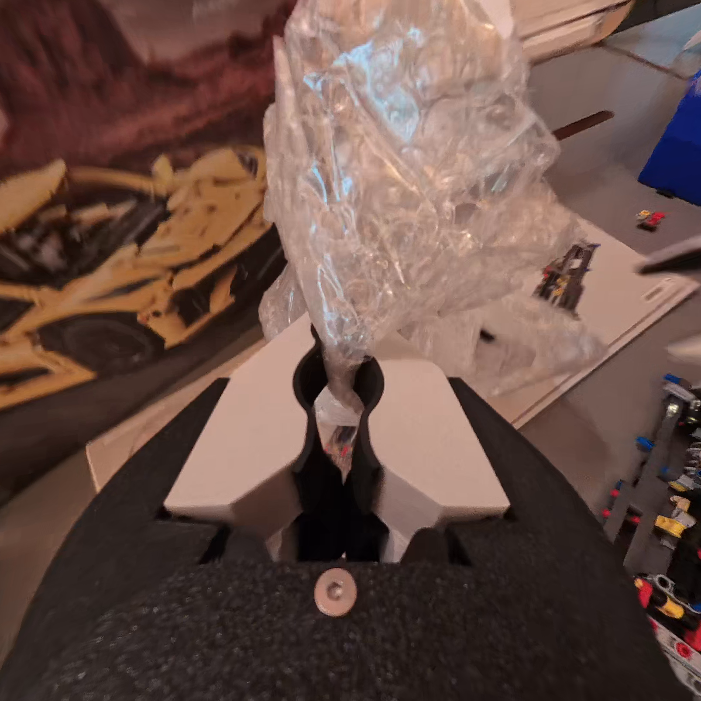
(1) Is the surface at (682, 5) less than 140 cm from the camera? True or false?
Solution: False.
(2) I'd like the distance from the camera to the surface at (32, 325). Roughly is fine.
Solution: Around 20 cm.
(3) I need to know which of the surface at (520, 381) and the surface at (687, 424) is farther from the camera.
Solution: The surface at (687, 424) is more distant.
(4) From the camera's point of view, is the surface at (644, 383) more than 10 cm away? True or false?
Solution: True.
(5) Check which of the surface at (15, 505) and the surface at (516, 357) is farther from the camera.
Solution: Farther: the surface at (15, 505)
